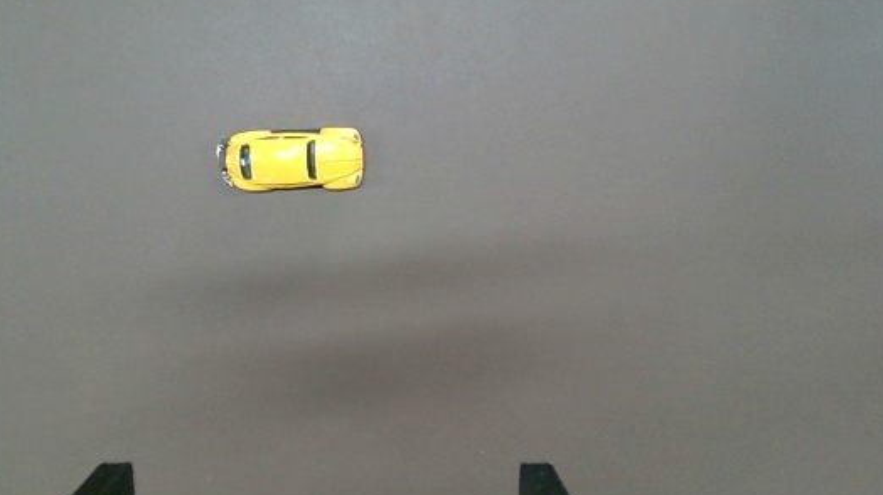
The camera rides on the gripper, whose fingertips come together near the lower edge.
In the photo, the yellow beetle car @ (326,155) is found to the left of the gripper.
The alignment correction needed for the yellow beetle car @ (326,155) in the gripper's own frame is 2.4 cm left and 8.9 cm up.
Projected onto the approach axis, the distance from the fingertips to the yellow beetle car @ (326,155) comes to 33.4 cm.
